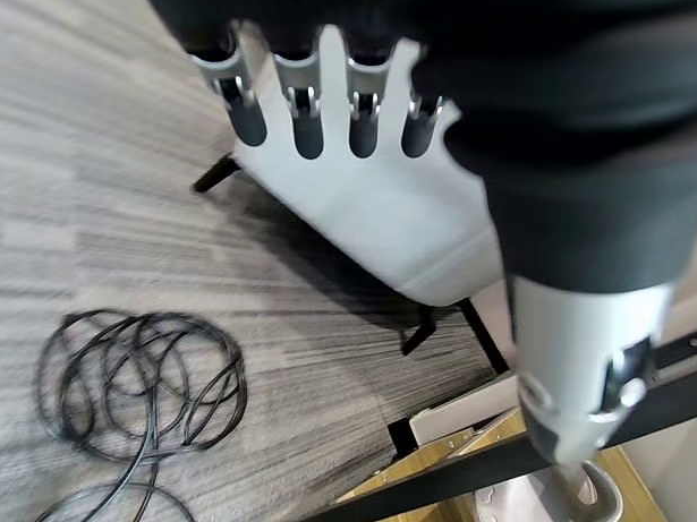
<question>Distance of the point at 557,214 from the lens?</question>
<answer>From the lens, the point at 557,214 is about 5.3 centimeters away.</answer>
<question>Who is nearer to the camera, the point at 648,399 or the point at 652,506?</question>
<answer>In this photo, of the point at 648,399 and the point at 652,506, the one closer to the camera is the point at 648,399.</answer>
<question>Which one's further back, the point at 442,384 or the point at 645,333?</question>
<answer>When the point at 442,384 and the point at 645,333 are compared by camera distance, the farther is the point at 442,384.</answer>
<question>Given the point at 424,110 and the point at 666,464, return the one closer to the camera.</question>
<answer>Depth-wise, of the point at 424,110 and the point at 666,464, the nearer is the point at 424,110.</answer>
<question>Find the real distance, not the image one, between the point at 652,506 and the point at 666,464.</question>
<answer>distance from the point at 652,506 to the point at 666,464 is roughly 4.6 centimeters</answer>
